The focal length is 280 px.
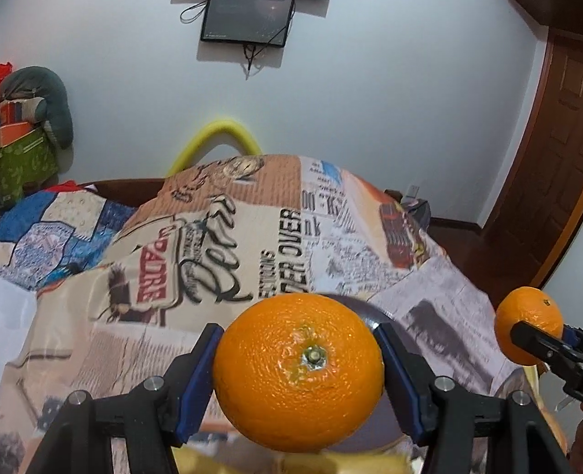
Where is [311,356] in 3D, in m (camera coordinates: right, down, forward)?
(0.006, 0.036, 0.080)

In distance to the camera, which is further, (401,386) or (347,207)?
(347,207)

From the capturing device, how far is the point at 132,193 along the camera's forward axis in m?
0.792

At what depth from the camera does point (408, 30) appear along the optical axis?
1.149m

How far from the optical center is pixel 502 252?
1.782m

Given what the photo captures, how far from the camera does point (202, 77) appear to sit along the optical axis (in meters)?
1.160

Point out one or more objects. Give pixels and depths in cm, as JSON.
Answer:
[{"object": "dark purple plate", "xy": [368, 311], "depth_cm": 32.0}, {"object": "newspaper-print cloth", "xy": [254, 245], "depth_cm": 46.7}]

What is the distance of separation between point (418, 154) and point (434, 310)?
155.2 centimetres

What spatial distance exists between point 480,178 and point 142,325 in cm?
236.0

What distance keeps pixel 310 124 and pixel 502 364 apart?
4.554 feet

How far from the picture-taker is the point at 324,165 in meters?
0.723

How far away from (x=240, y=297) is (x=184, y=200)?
0.332 meters

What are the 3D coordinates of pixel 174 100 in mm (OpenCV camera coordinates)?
(-584, -685, 1192)

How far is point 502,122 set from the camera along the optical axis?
61.24 inches

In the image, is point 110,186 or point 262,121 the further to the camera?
point 262,121

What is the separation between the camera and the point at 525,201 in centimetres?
156.5

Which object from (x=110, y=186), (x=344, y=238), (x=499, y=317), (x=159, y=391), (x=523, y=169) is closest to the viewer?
(x=159, y=391)

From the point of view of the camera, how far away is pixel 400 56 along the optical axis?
4.076 feet
